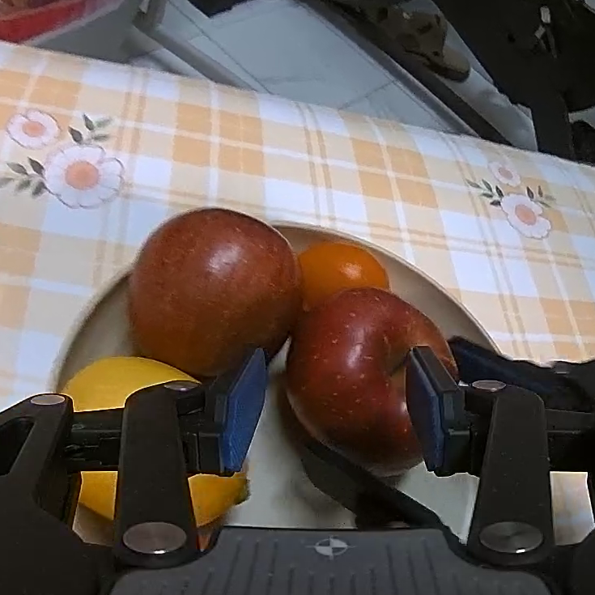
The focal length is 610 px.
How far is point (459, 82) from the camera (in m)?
1.39
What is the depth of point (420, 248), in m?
0.32
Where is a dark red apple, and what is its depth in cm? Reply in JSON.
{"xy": [346, 353], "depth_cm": 19.0}
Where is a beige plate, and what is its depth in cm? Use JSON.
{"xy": [284, 499], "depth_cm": 20.8}
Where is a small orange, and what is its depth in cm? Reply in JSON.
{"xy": [329, 265], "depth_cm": 24.7}
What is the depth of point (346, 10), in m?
1.34
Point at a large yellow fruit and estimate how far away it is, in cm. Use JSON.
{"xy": [104, 382], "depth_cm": 16.2}
